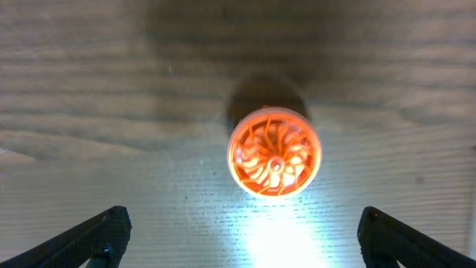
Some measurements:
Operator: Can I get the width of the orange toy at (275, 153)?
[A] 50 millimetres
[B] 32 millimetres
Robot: [A]
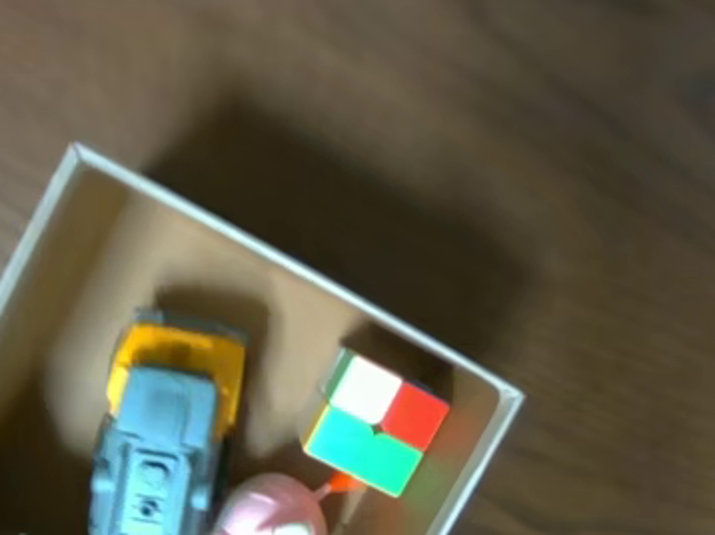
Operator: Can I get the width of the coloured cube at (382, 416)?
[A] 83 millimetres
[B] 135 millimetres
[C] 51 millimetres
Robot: [C]
